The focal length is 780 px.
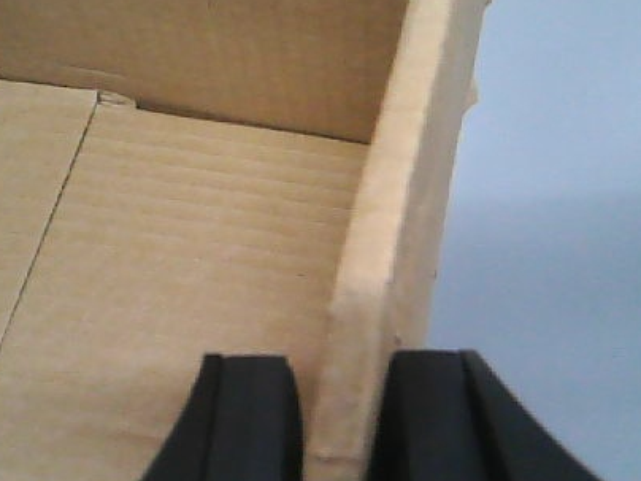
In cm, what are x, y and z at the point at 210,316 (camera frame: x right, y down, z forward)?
(-4.1, 2.8, 29.5)

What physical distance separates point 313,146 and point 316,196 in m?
0.024

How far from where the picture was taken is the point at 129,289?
304mm

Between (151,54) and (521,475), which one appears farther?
(151,54)

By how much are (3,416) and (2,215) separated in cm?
8.3

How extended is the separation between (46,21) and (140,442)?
0.158 metres

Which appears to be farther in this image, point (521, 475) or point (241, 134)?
point (241, 134)

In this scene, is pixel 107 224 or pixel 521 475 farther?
pixel 107 224

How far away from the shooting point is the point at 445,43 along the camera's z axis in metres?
0.114

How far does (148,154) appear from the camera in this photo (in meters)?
0.330

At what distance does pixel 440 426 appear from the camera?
9.6 centimetres

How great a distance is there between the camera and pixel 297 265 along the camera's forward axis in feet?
0.987

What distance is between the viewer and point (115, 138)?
0.334 metres

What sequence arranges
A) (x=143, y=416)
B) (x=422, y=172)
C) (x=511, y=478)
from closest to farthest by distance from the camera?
(x=511, y=478)
(x=422, y=172)
(x=143, y=416)

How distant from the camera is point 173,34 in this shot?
11.57 inches

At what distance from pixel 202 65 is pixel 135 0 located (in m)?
0.037

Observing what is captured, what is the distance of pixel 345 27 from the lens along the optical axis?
26.4 cm

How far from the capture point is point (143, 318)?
11.73 inches

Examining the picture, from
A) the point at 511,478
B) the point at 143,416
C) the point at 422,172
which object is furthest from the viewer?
the point at 143,416

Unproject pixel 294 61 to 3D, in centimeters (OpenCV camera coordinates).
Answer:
(-1.0, -6.7, 28.9)

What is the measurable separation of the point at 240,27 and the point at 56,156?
0.348 ft

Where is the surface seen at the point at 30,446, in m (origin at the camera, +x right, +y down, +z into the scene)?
(-0.101, 0.072, 0.282)

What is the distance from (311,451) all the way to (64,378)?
0.734 ft
